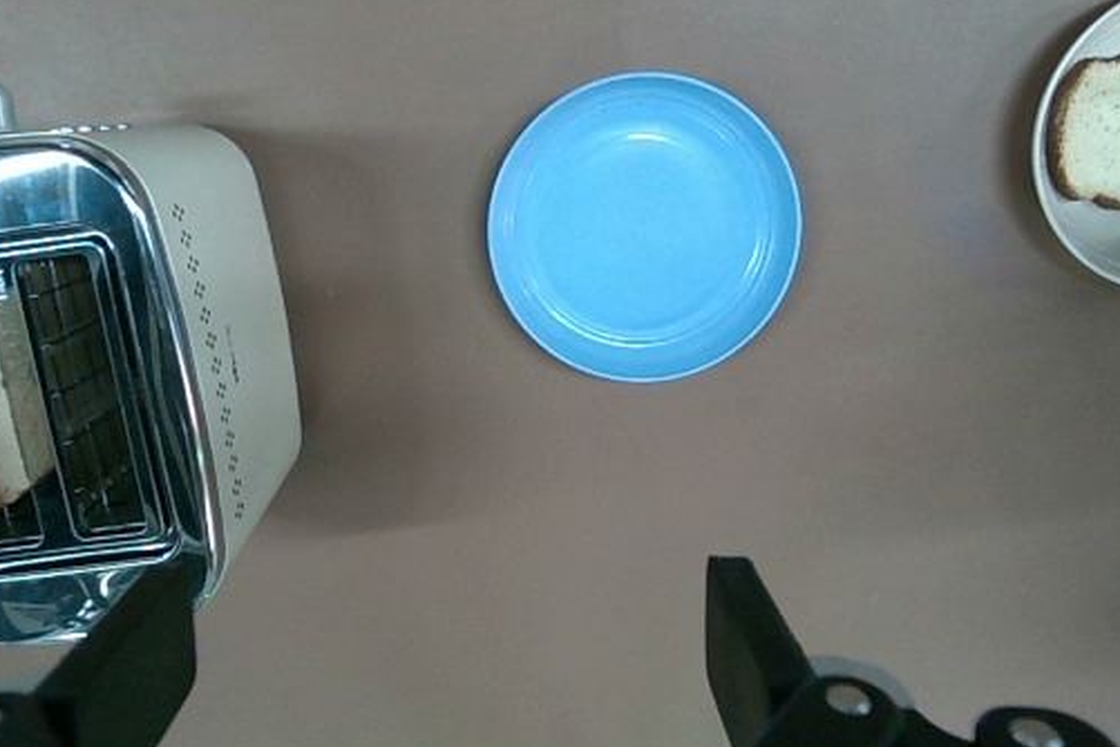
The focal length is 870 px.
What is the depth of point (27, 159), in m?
0.384
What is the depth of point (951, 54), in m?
0.555
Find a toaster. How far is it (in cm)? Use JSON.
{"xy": [68, 376], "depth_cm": 43.5}
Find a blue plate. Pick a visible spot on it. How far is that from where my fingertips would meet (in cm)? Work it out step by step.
Where the fingertips would meet: at (455, 576), depth ≈ 16.4 cm
Blue plate: at (644, 224), depth ≈ 56.6 cm
Forward = object depth − fingertip depth = 56.6 − 16.4 = 40.2 cm
Right of the fingertips ≈ 9.8 cm
Down from the fingertips ≈ -7.8 cm
Total distance = √(forward² + right² + down²) = √(40.2² + 9.8² + (-7.8)²) = 42.1 cm
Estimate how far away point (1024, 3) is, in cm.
55.0
